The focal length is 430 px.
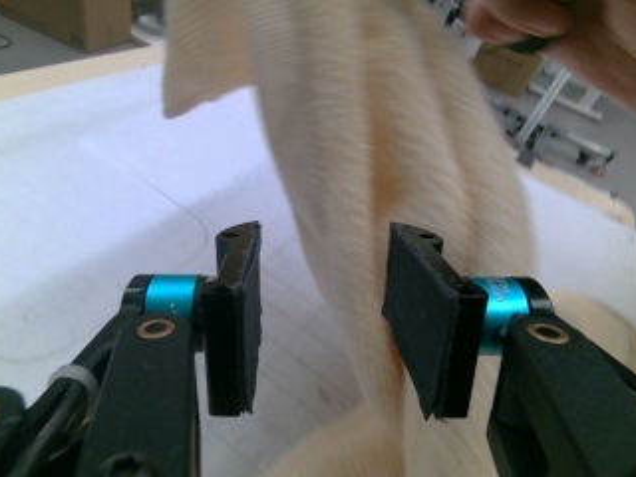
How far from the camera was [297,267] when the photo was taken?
0.939 ft

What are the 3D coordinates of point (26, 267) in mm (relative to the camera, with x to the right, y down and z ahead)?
(-161, 16, 225)

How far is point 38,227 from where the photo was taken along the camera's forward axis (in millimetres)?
248

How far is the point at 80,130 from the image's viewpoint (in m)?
0.331

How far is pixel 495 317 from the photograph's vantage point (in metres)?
0.079

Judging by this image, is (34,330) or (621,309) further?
(621,309)

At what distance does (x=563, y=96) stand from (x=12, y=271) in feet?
11.648

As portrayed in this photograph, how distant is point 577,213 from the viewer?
1.491 ft

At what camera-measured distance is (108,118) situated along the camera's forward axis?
13.88 inches

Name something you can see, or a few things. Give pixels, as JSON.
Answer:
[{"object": "hanging towel strip", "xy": [378, 150]}]

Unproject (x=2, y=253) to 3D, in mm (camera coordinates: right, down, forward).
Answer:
(-177, 8, 227)

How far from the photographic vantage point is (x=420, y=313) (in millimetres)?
88

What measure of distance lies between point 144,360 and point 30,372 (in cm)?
17.2

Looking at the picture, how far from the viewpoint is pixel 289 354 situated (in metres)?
0.235

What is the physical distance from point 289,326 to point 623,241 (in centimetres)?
36.6

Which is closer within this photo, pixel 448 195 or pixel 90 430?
pixel 90 430

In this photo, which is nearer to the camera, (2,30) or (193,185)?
(193,185)

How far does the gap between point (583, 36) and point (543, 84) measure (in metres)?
3.221
